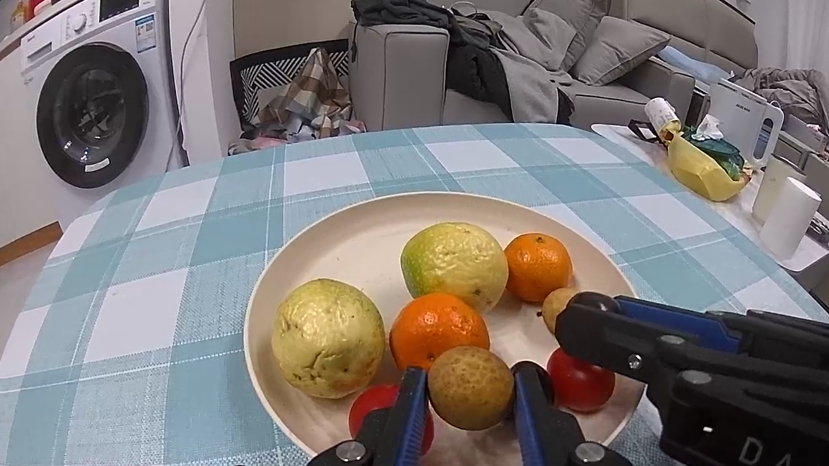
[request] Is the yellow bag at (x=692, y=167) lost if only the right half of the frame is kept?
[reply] no
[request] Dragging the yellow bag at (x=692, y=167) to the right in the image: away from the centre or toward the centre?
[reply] away from the centre
